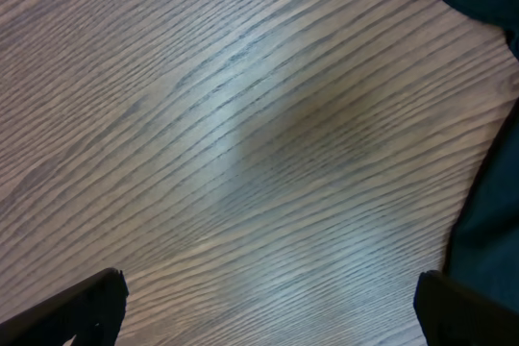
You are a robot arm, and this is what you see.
How far apart sideways are the gripper tips and the black garment at (513, 259), and in what direction (centimetres)? right by 20.1 centimetres
what's the forward distance to the black garment at (513, 259) from the fingertips along the approach axis
In centimetres, please. 13.3 centimetres
